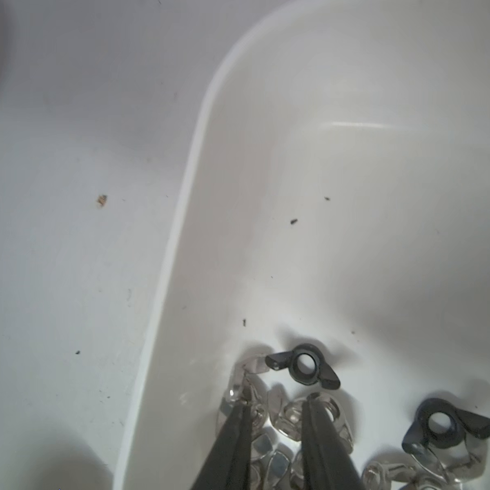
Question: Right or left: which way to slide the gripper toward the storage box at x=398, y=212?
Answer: right

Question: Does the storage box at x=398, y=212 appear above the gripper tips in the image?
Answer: yes

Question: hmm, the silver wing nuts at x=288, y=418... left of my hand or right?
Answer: right

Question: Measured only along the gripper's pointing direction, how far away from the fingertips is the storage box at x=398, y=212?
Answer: 2.8 inches

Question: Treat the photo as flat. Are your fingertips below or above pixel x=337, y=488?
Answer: above

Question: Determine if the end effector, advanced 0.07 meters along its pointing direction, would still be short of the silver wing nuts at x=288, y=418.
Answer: no

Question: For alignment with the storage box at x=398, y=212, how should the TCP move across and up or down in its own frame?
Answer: right 2.8 inches and up 1.6 inches

